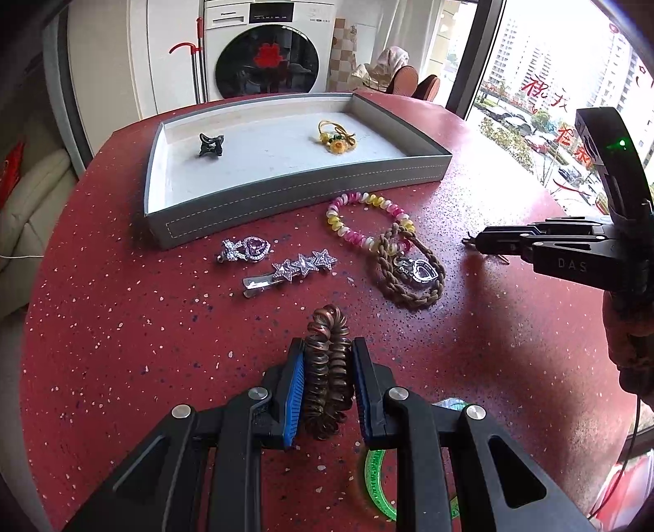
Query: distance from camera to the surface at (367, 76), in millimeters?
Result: roughly 865 mm
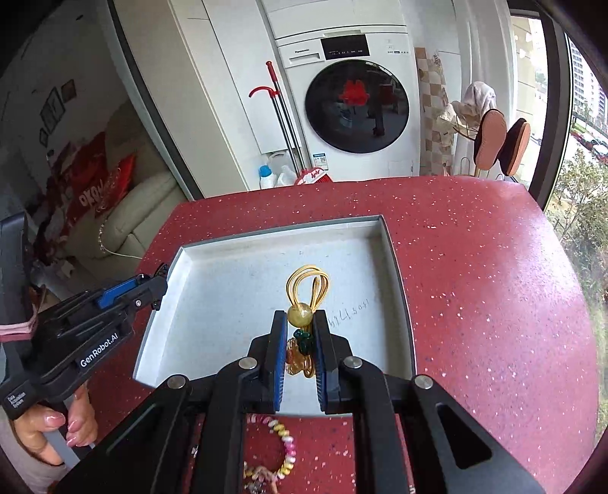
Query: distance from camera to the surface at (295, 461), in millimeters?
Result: roughly 149 mm
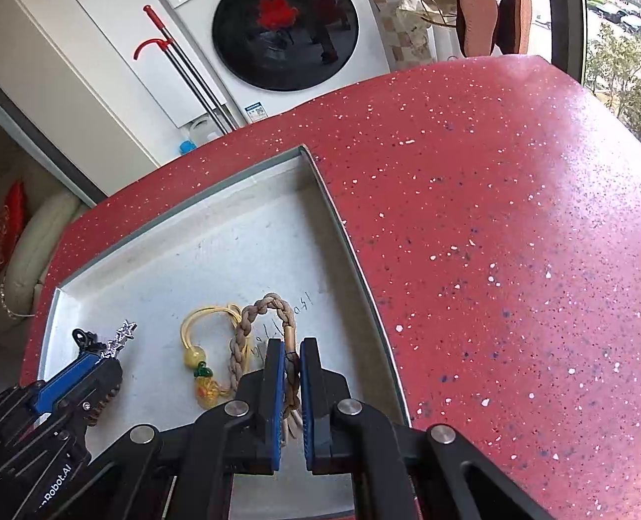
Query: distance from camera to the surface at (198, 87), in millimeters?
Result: roughly 783 mm
